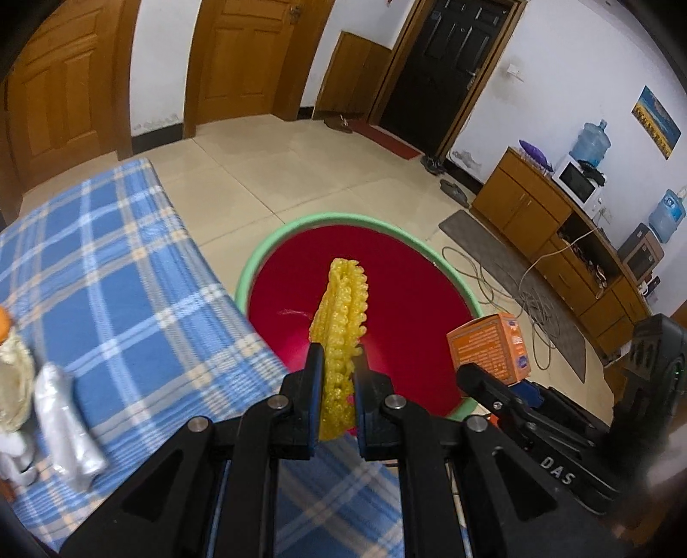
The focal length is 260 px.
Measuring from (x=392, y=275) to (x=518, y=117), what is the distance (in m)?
2.198

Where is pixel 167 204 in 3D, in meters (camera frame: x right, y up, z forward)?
(-0.168, 0.077, 0.207)

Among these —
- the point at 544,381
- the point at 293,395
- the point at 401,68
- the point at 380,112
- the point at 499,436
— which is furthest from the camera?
the point at 380,112

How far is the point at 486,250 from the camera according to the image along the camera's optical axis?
4.770ft

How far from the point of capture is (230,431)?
0.065 metres

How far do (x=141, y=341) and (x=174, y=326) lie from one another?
27 millimetres

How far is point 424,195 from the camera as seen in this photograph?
5.438ft

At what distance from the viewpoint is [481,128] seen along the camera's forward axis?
172.6 centimetres

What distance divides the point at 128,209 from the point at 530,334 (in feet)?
5.234

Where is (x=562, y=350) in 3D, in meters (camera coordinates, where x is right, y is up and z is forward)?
(1.336, -0.402, 1.133)

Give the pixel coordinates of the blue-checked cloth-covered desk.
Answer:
(112, 301)

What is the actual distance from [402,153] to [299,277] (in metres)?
2.178

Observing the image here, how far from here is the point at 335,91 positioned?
188.8cm

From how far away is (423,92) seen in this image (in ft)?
6.461

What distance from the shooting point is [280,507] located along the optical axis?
0.330 feet

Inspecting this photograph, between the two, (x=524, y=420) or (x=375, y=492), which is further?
(x=375, y=492)

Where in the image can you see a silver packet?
(65, 434)

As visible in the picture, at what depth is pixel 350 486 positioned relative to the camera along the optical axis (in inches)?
4.67

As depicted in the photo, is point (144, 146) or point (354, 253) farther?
point (144, 146)
